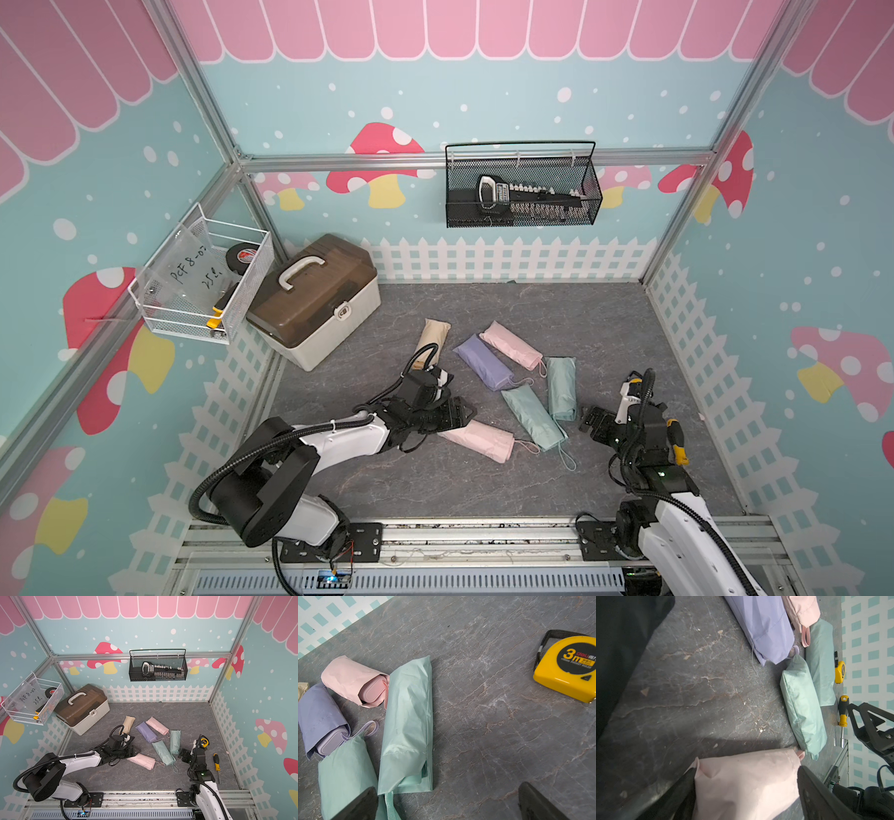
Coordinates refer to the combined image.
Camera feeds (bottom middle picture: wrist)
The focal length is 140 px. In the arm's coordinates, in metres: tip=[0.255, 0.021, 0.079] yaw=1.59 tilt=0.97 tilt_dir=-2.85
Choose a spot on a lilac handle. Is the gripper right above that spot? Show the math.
Lilac handle: at (331, 741)
Where the gripper would land: (469, 795)
Offset right in the image ~ -0.232 m
Offset up in the image ~ 0.073 m
Image right, in the arm's axes = (cos(yaw), sin(yaw)) = (cos(1.59), sin(1.59)) = (-0.019, 1.000)
Image up, in the arm's axes = (-sin(yaw), cos(yaw)) = (-1.000, -0.019)
Move = offset right * image right + offset up * image up = -0.232 * (-0.019, 1.000) + 0.073 * (-1.000, -0.019) = (-0.069, -0.233) m
New position = tip + move = (0.255, 0.021) + (-0.069, -0.233) = (0.186, -0.212) m
Distance to move = sqrt((-0.069)**2 + (-0.233)**2) = 0.243 m
Lined up (within 0.02 m)? 0.243 >= 0.02, so no
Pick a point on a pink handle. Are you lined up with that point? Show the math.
Pink handle: at (373, 691)
Where the gripper would land: (469, 795)
Offset right in the image ~ -0.155 m
Offset up in the image ~ 0.150 m
Image right, in the arm's axes = (cos(yaw), sin(yaw)) = (cos(1.59), sin(1.59)) = (-0.019, 1.000)
Image up, in the arm's axes = (-sin(yaw), cos(yaw)) = (-1.000, -0.019)
Move = offset right * image right + offset up * image up = -0.155 * (-0.019, 1.000) + 0.150 * (-1.000, -0.019) = (-0.147, -0.158) m
New position = tip + move = (0.255, 0.021) + (-0.147, -0.158) = (0.108, -0.137) m
Distance to move = sqrt((-0.147)**2 + (-0.158)**2) = 0.216 m
Lined up (within 0.02 m)? 0.216 >= 0.02, so no
